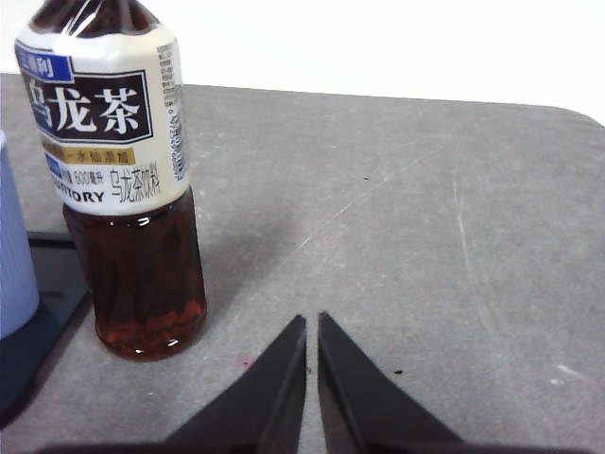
Q1. If you stretched a string from pixel [562, 282] straight to the dark oolong bottle at [117, 180], how long would it be?
A1. 31.5cm

Q2. Compute the depth of the dark oolong bottle at [117, 180] in camera coordinates.
A2. 17.4cm

Q3. Check: pixel [162, 143] nearer than 22cm to camera?
A3. Yes

Q4. What is the depth value of pixel [25, 427]?
A4. 20.7cm

Q5. delta depth pixel [422, 148] vs pixel [562, 282]?
A5. 19.8cm

Q6. I want to know how far pixel [198, 153] is from the camera.
A6. 47.2cm

Q7. Please report the distance between the lens and pixel [515, 202].
A7. 42.2cm

